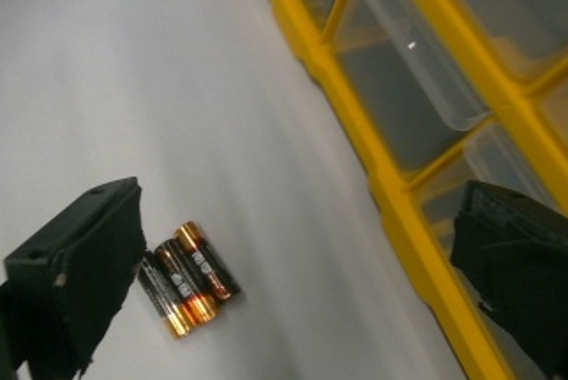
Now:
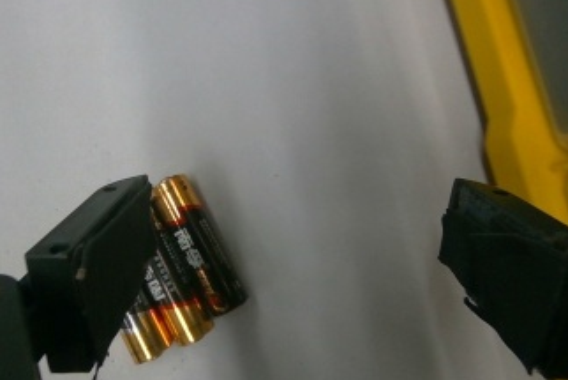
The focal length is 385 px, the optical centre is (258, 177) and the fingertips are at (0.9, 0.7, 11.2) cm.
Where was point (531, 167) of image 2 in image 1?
[391, 192]
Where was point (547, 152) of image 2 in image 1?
[398, 183]
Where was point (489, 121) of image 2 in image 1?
[368, 170]
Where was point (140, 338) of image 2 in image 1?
[176, 320]
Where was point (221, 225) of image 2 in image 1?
[219, 247]
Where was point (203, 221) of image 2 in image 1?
[208, 246]
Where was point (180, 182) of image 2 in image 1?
[192, 225]
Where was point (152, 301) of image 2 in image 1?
[181, 297]
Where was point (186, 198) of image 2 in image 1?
[196, 234]
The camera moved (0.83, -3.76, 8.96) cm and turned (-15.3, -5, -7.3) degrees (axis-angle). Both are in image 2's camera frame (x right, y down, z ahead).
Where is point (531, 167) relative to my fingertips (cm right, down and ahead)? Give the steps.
Match in image 1: (391, 192)
Lens distortion: small
With the camera's turn undone = (391, 192) rotated by (15.3, 5, 7.3) degrees = (437, 107)
Parallax in x = 437 - 531 = -94 px
Pixels from centre = 437 - 258 = 179 px
Depth = (focal length * move right - pixels from centre * move ahead) / parallax = (385 * 0.83 - 179 * 8.96) / (-94) = (319.55 - 1603.84) / (-94) = -1284.29 / (-94) = 13.7 cm
Right of the camera ~ 9.9 cm
Down from the camera ~ -0.4 cm
Offset = (right, down, depth) - fingertips = (9.9, -0.4, 13.7) - (0.9, 0.7, 11.2) = (9.0, -1.1, 2.5) cm
Between the fingers? no
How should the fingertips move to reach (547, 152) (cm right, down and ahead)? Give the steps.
Match in image 1: (398, 183)
Lens distortion: small
With the camera's turn undone = (398, 183) rotated by (15.3, 5, 7.3) degrees = (447, 98)
Parallax in x = 447 - 547 = -100 px
Pixels from centre = 447 - 258 = 189 px
Depth = (focal length * move right - pixels from centre * move ahead) / parallax = (385 * 0.83 - 189 * 8.96) / (-100) = (319.55 - 1693.44) / (-100) = -1373.89 / (-100) = 13.7 cm
Right of the camera = (x - centre x) * depth / focal length = (547 - 258) * 13.7 / 385 = 10.3 cm
Down from the camera = (y - centre y) * depth / focal length = (152 - 177) * 13.7 / 385 = -0.9 cm
Offset = (right, down, depth) - fingertips = (10.3, -0.9, 13.7) - (0.9, 0.7, 11.2) = (9.4, -1.6, 2.5) cm
Between the fingers? no
